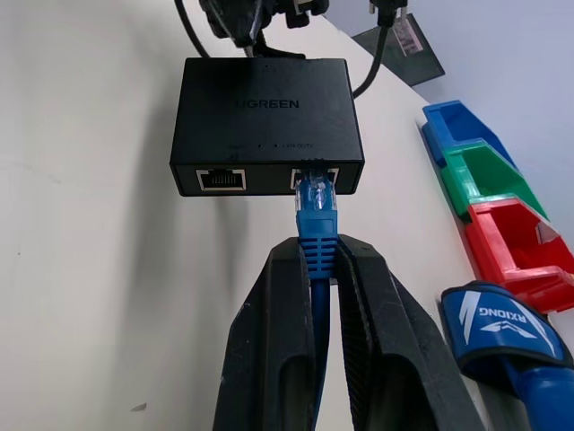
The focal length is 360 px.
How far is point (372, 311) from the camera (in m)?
0.07
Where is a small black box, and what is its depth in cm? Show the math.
Position in the image: (260, 120)
Opposite edges: (176, 127), (357, 127)
Size in the image = 357 - 176 = 181 px
Actual size ≈ 6.6 cm
Distance from the camera = focal length × actual size / size in the image = 360 × 6.6 / 181 = 13.1 cm
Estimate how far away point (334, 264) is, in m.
0.09
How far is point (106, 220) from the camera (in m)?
0.17
